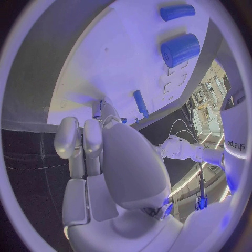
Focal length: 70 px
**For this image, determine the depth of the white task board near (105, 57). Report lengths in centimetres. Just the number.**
8

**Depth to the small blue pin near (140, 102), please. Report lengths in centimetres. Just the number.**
13

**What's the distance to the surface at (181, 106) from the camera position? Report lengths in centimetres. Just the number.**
64

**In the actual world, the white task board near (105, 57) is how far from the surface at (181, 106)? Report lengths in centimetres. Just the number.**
90

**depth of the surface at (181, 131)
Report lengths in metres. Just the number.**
0.64

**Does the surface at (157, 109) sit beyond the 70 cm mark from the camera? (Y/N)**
N

